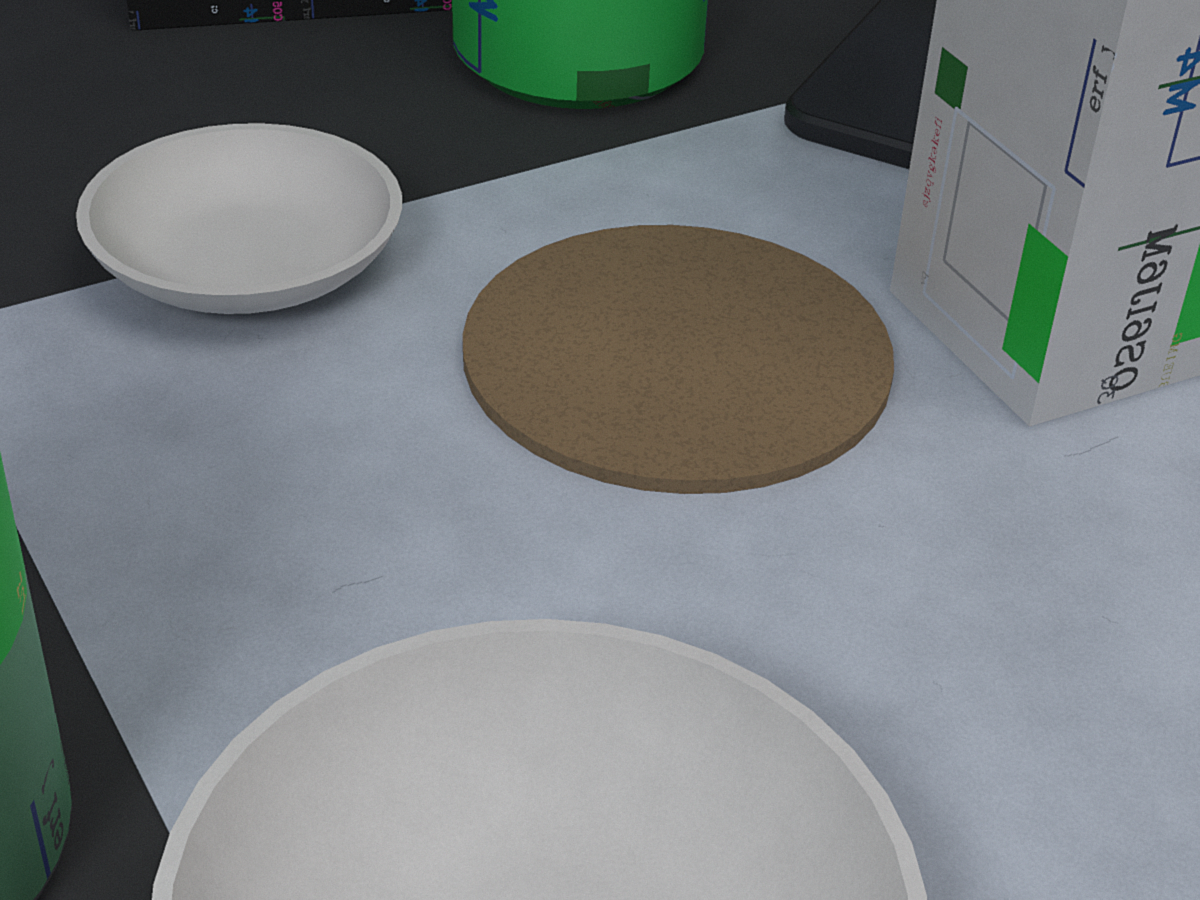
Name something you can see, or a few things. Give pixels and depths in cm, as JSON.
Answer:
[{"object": "coaster", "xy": [677, 359], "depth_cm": 45.1}]

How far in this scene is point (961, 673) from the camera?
38.0 centimetres

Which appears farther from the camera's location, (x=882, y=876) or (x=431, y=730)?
(x=431, y=730)

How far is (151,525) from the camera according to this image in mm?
405

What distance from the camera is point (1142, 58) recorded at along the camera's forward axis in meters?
0.385

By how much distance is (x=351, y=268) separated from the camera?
45.3cm

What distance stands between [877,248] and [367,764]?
0.229m

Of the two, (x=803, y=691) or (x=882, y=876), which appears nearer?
(x=882, y=876)

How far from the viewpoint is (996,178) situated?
0.429m

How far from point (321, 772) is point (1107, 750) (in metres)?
0.151

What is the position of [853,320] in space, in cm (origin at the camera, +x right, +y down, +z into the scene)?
(6.2, -3.2, 46.7)

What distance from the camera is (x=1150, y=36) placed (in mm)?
383

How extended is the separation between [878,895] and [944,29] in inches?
8.38

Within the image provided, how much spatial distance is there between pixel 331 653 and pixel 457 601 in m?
0.029

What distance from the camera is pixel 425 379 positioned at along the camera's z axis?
0.448 metres

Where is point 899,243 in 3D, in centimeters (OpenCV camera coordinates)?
(7.5, -5.1, 47.3)

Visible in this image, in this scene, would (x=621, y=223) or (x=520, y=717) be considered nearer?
(x=520, y=717)

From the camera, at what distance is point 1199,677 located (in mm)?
382
